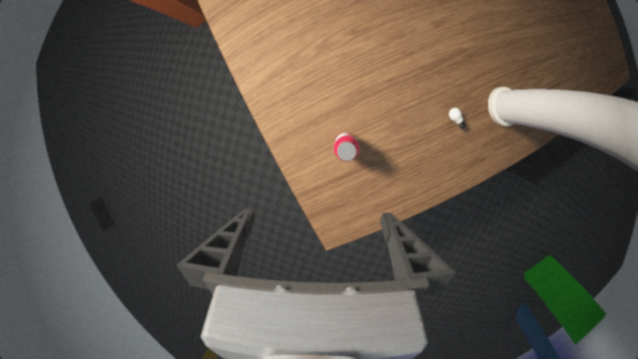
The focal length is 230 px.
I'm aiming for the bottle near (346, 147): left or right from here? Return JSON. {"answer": "right"}
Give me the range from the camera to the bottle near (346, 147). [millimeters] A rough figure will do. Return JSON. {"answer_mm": 359}
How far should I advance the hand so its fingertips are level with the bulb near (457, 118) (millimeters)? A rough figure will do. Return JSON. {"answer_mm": 278}
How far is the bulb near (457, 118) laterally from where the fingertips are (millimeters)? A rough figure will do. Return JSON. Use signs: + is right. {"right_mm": 279}
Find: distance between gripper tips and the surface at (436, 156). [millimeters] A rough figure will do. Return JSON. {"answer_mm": 386}
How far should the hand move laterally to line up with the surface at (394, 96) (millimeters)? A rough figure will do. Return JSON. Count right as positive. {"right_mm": 149}
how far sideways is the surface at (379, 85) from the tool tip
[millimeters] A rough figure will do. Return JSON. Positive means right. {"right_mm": 118}
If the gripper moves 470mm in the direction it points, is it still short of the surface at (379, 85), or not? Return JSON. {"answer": false}
